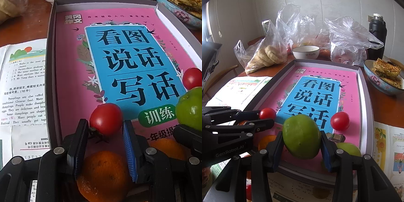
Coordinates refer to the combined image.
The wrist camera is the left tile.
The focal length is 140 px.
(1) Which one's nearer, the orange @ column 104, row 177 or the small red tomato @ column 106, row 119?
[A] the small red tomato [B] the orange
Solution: B
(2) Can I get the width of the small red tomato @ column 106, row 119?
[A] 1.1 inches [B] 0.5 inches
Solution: A
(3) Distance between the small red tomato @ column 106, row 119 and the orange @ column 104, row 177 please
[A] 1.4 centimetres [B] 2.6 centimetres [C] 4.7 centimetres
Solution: C
